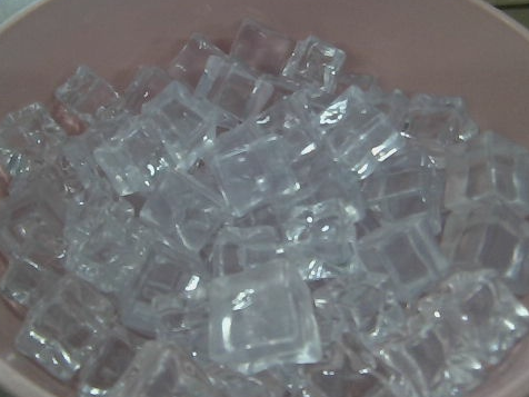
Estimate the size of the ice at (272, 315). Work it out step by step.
Physical span ≈ 2.9 cm
Edges: (210, 327), (312, 308)
Span in the image = sqrt((312 - 210)^2 + (327 - 308)^2) = 104 px
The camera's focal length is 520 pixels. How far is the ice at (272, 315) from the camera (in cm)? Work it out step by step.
Depth = focal length * physical span / span in the image = 520 * 2.9 / 104 = 14.5 cm
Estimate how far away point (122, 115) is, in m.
0.21
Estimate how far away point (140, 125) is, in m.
0.19
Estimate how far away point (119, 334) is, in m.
0.14
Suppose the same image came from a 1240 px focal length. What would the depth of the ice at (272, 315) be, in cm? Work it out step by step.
Depth = focal length * physical span / span in the image = 1240 * 2.9 / 104 = 34.6 cm
